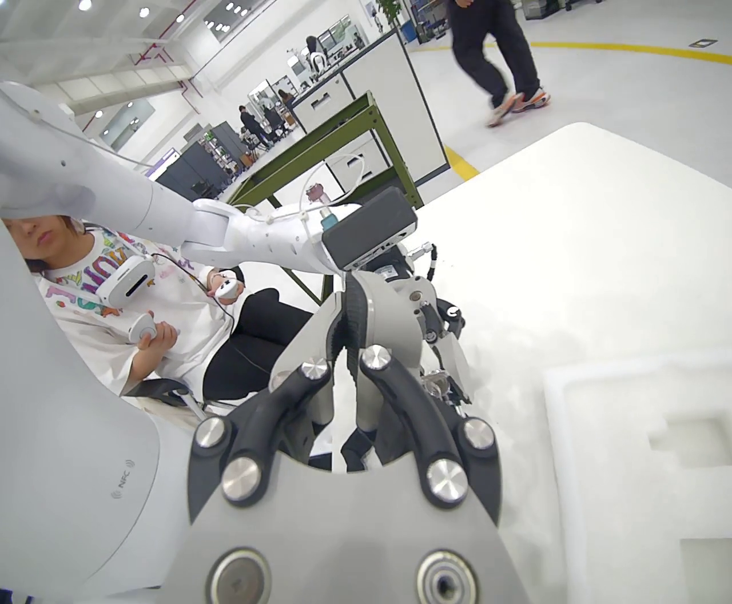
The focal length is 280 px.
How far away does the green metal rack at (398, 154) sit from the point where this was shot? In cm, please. 94.3 centimetres
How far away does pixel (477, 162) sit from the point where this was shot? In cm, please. 175.2 centimetres
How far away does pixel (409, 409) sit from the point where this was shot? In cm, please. 7.0 centimetres
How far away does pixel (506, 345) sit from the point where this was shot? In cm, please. 33.0 centimetres
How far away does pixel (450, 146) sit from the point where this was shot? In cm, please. 209.5 centimetres
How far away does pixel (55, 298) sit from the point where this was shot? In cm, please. 62.9 centimetres
